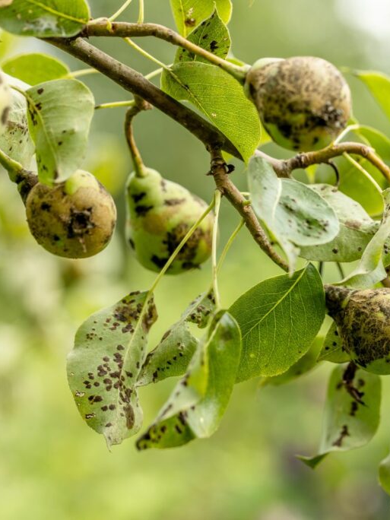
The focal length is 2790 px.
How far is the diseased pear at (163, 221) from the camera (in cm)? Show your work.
Opposite edges: (154, 169), (155, 272)
Physical size ≈ 4.2 cm
Size in the image = √((155 − 154)² + (272 − 169)²) = 103 px
Depth = focal length × physical size ÷ size in the image = 2790 × 4.2 ÷ 103 = 113.8 cm
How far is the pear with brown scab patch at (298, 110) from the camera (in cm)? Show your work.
Opposite edges: (244, 90), (350, 90)
Physical size ≈ 3.9 cm
Size in the image = 350 − 244 = 106 px
Depth = focal length × physical size ÷ size in the image = 2790 × 3.9 ÷ 106 = 102.7 cm
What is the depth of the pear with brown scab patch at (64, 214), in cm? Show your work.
Opposite edges: (25, 214), (116, 214)
Physical size ≈ 3.5 cm
Size in the image = 116 − 25 = 91 px
Depth = focal length × physical size ÷ size in the image = 2790 × 3.5 ÷ 91 = 107.3 cm
